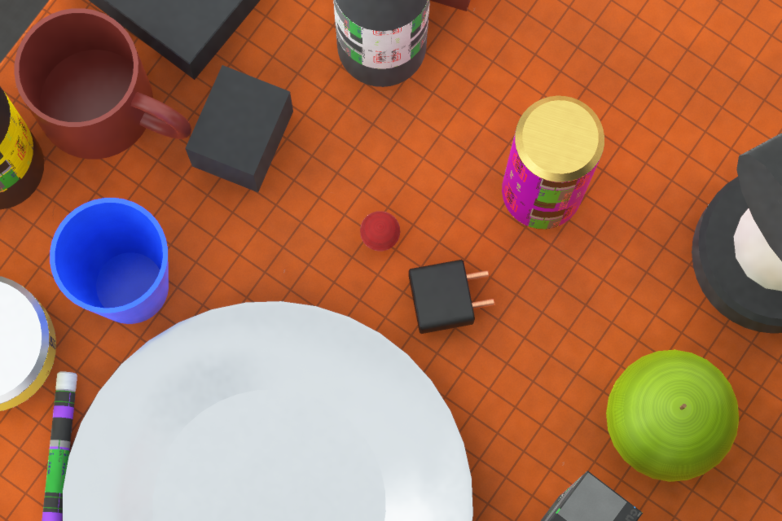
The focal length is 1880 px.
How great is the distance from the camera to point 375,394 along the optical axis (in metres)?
1.199

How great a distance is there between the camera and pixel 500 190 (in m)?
1.239

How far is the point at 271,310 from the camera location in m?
1.201

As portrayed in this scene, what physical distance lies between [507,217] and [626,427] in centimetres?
17.1

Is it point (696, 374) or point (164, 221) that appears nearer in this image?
point (696, 374)

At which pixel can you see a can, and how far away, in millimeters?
(551,161), 1105 millimeters

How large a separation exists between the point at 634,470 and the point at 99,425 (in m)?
0.341

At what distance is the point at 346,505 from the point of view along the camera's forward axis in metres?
1.192

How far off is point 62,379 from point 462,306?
26.0 centimetres

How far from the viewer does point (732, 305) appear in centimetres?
119.1

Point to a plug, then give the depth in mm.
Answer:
(444, 295), 1203 mm

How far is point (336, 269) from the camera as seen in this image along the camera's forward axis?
4.028ft

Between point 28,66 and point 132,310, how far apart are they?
182mm

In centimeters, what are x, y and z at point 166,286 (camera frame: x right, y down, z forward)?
(-14.2, 1.6, 118.6)

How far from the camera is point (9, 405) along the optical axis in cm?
119.4

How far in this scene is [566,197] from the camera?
1.148 metres

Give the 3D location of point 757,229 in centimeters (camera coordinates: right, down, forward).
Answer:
(21.9, -1.8, 112.6)

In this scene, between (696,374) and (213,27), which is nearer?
(696,374)
